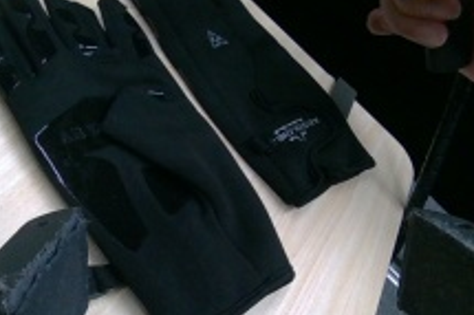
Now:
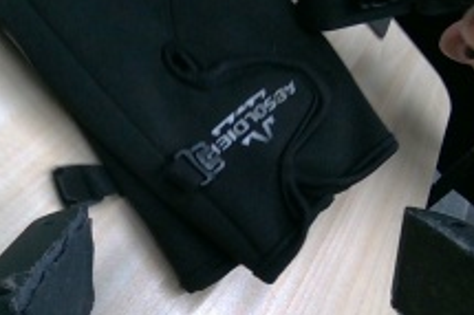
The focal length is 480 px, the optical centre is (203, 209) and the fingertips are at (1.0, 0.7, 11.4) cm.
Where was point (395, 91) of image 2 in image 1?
[371, 143]
